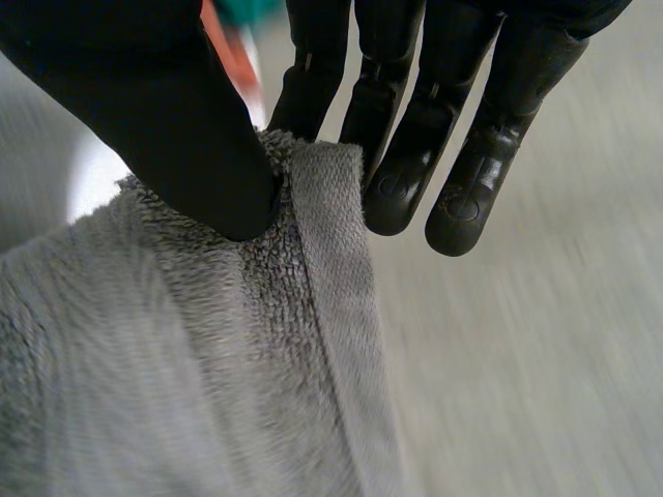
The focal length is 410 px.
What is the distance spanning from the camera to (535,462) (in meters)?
0.494

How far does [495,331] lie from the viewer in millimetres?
553

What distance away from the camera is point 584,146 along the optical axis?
23.37 inches

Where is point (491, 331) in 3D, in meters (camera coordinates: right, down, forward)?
(0.223, 0.118, 0.555)

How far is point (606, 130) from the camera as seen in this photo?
1.937 feet

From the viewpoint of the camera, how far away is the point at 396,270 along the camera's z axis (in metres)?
0.622

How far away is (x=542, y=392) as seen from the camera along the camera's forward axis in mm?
514

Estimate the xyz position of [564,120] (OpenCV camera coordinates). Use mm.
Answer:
(359, -189, 615)

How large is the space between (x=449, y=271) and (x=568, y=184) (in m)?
0.211

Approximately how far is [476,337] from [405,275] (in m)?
0.131

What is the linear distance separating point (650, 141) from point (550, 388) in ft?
1.227

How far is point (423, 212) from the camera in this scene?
25.09 inches

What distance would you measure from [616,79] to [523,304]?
37.7 centimetres

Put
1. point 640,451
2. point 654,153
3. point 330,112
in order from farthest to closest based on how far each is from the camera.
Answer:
point 330,112 → point 654,153 → point 640,451

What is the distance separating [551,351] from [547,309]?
0.055 metres

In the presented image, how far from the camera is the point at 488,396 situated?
1.744ft

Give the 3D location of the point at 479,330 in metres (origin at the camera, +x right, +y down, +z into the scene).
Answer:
(0.208, 0.118, 0.560)

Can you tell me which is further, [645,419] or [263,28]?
[263,28]

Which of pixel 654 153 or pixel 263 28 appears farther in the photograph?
pixel 263 28

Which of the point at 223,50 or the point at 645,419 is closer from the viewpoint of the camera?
the point at 645,419

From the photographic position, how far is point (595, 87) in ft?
2.022

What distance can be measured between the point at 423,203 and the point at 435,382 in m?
0.268

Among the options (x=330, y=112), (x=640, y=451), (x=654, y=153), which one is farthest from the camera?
(x=330, y=112)
